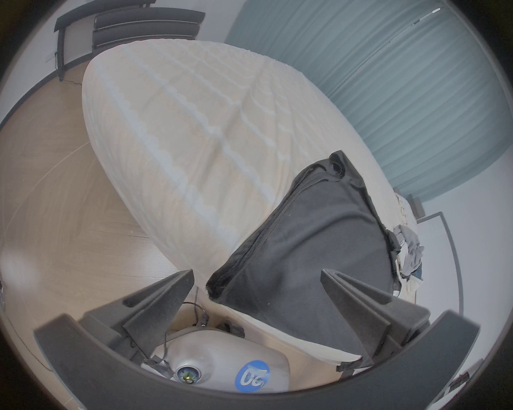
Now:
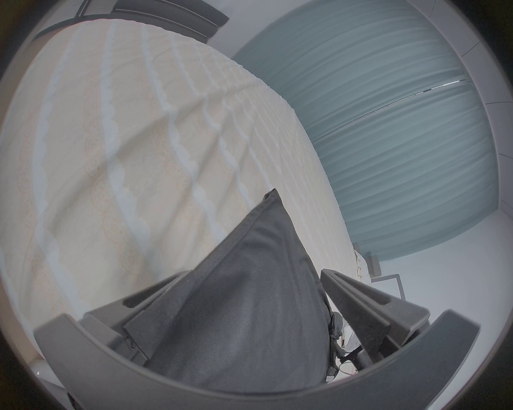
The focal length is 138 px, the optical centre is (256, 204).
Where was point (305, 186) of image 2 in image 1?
[333, 129]
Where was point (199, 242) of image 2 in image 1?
[290, 148]
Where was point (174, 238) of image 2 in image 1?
[279, 145]
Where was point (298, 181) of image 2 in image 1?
[327, 126]
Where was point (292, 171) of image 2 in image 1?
[320, 119]
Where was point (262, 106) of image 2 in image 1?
[280, 78]
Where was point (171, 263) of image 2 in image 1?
[282, 154]
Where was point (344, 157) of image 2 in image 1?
[361, 105]
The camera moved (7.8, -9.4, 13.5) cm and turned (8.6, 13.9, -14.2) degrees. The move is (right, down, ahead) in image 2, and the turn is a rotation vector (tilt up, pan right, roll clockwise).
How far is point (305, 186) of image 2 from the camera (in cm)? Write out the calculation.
Same point in image 1: (333, 129)
Lens distortion: too large to triangulate
Depth by eye ≈ 45.5 cm
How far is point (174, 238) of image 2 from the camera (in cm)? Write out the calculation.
Same point in image 1: (279, 145)
Lens distortion: too large to triangulate
Depth by eye ≈ 11.4 cm
